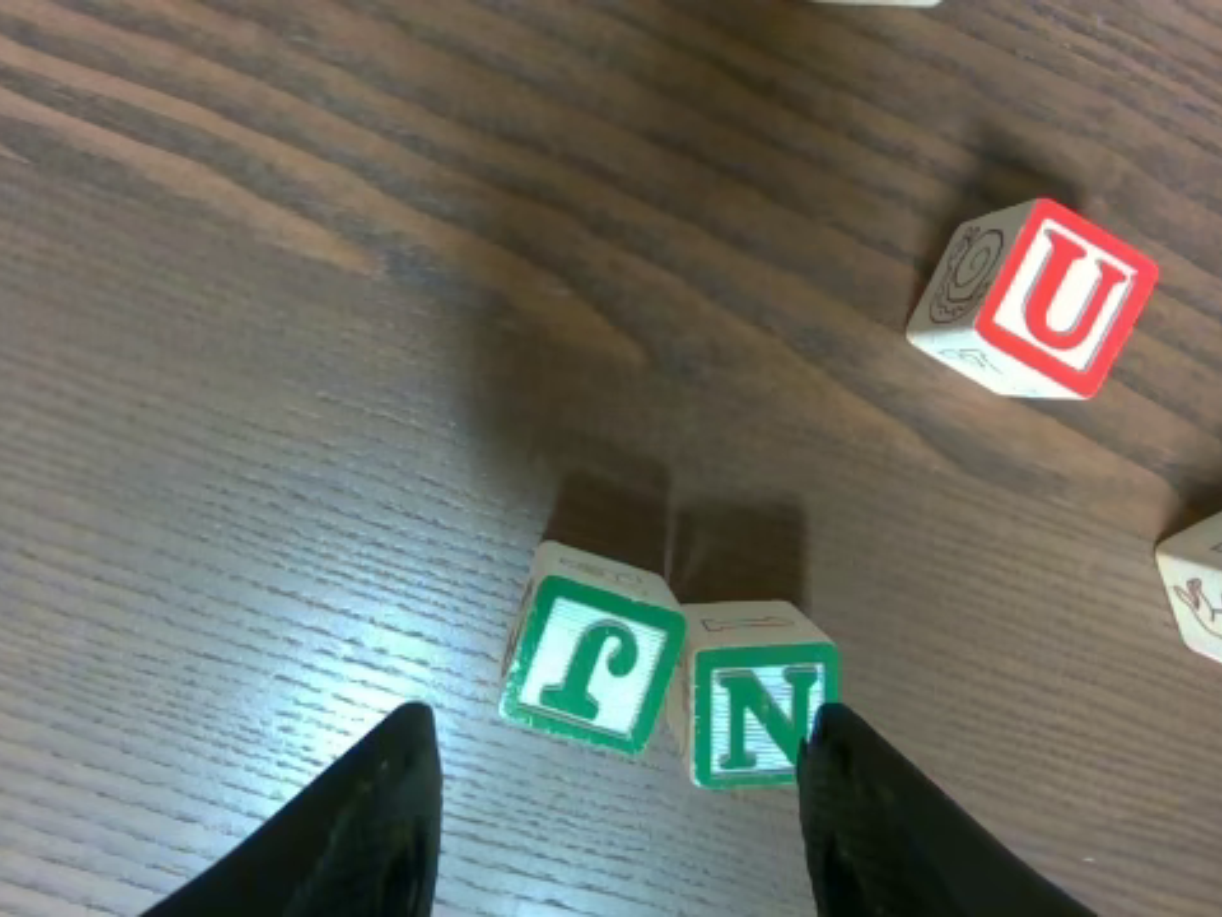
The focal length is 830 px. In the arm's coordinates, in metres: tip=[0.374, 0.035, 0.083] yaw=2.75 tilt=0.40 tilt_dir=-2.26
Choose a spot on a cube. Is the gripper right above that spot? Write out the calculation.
Cube: pixel (594, 648)
Where the gripper would land: (568, 615)
Offset right in the image: about 0.005 m
Offset up in the image: about -0.007 m
Image right, in the arm's axes = (cos(yaw), sin(yaw)) = (cos(2.75), sin(2.75)) = (-0.924, 0.382)
Image up, in the arm's axes = (-sin(yaw), cos(yaw)) = (-0.382, -0.924)
Move = offset right * image right + offset up * image up = 0.005 * (-0.924, 0.382) + (-0.007) * (-0.382, -0.924) = (-0.002, 0.008) m
Target = tip + move = (0.374, 0.035) + (-0.002, 0.008) = (0.372, 0.043) m
Length of the move = sqrt((-0.002)^2 + 0.008^2) = 0.008 m
Lined up (within 0.02 m)? 0.008 < 0.02, so yes
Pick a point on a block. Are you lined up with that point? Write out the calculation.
Block: pixel (1042, 289)
Where the gripper would land: (568, 615)
Offset right in the image: about 0.092 m
Offset up in the image: about 0.063 m
Image right, in the arm's axes = (cos(yaw), sin(yaw)) = (cos(2.75), sin(2.75)) = (-0.924, 0.382)
Image up, in the arm's axes = (-sin(yaw), cos(yaw)) = (-0.382, -0.924)
Move = offset right * image right + offset up * image up = 0.092 * (-0.924, 0.382) + 0.063 * (-0.382, -0.924) = (-0.109, -0.023) m
Target = tip + move = (0.374, 0.035) + (-0.109, -0.023) = (0.265, 0.012) m
Length of the move = sqrt((-0.109)^2 + (-0.023)^2) = 0.111 m
Lined up (within 0.02 m)? 0.111 >= 0.02, so no
